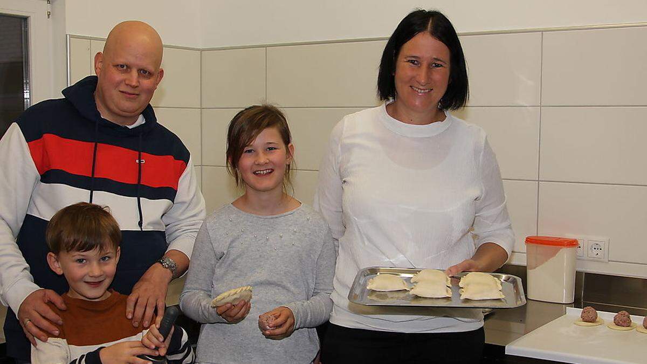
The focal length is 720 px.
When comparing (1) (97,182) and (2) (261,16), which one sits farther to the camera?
(2) (261,16)

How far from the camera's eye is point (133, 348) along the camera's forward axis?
1492 millimetres

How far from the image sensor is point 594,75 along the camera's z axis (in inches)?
86.1

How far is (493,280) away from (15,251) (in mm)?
1085

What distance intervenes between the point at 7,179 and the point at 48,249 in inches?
7.4

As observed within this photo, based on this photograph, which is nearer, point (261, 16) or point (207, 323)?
point (207, 323)

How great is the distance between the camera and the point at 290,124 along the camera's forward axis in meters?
2.77

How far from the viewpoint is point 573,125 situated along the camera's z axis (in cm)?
222

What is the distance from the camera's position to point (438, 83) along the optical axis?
166 centimetres

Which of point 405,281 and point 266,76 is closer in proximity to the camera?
point 405,281

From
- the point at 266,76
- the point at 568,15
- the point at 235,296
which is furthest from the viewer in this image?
the point at 266,76

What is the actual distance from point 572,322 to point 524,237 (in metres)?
0.35

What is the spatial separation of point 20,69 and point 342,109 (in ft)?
3.64

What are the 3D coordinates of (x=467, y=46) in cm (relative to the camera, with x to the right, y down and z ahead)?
(47, -45, 237)

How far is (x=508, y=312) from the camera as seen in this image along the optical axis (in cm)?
215

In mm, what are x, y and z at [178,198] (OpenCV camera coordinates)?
(-383, 43, 1907)

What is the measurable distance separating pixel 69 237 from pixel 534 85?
57.8 inches

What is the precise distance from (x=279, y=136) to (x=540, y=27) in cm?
102

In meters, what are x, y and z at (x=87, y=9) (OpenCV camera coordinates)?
(-0.81, -0.59, 2.48)

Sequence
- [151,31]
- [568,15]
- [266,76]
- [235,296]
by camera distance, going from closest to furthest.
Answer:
[235,296] → [151,31] → [568,15] → [266,76]

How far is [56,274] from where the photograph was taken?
1.72 meters

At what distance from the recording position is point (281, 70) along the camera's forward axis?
2.76 meters

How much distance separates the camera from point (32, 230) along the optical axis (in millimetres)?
1725
